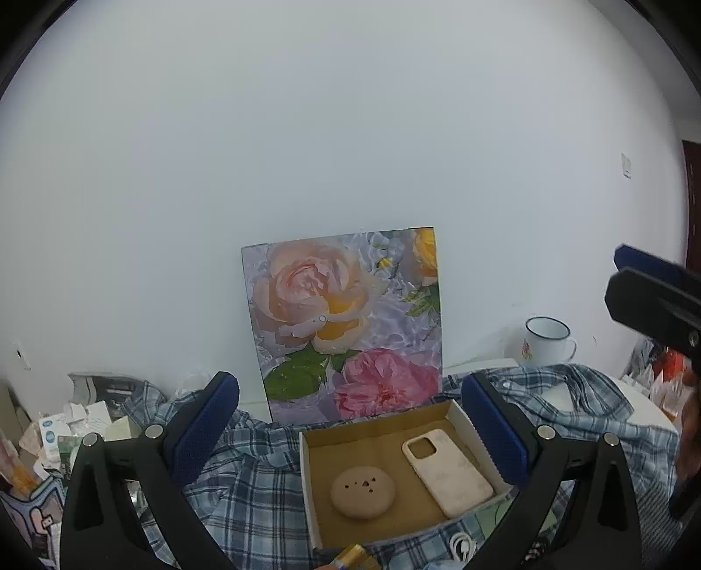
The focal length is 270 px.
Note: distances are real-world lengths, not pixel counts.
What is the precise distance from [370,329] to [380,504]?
0.256 meters

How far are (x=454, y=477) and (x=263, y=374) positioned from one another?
1.062 feet

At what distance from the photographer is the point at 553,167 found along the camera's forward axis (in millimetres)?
449

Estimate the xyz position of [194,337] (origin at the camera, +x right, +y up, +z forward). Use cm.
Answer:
(-27.3, -7.4, 41.5)

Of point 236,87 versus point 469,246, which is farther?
point 469,246

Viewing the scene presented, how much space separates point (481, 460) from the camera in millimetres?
291

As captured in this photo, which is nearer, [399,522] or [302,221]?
[399,522]

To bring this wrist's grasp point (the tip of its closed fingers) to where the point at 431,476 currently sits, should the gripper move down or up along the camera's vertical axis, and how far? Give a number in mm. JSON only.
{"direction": "down", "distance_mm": 204}

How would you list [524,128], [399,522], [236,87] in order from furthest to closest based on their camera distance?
1. [524,128]
2. [236,87]
3. [399,522]

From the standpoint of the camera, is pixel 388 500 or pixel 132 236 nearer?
pixel 388 500

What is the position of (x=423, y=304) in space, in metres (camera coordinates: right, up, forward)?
(0.117, -0.014, 0.418)

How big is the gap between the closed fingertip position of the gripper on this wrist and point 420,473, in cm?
27.7

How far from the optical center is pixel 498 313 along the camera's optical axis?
52.0cm

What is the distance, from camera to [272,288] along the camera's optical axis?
1.286 ft

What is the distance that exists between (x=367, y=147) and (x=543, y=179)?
41.6 cm

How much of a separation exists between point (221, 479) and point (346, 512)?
0.588 feet

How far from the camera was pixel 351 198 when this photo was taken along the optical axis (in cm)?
40.5

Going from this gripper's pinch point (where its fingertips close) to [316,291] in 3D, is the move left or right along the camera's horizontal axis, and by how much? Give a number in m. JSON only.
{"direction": "left", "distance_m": 0.048}

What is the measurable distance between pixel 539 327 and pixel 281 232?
549 millimetres

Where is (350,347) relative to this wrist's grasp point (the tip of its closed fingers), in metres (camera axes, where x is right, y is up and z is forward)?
(0.001, -0.045, 0.281)

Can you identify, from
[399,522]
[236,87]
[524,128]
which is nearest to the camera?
[399,522]

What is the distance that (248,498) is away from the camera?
26.2 centimetres

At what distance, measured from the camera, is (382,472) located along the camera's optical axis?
29.9cm

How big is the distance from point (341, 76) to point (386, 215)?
265 millimetres

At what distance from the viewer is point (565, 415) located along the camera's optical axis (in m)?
0.304

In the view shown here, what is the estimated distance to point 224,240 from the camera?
0.387 m

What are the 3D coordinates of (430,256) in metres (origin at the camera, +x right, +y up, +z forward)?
(0.128, 0.062, 0.413)
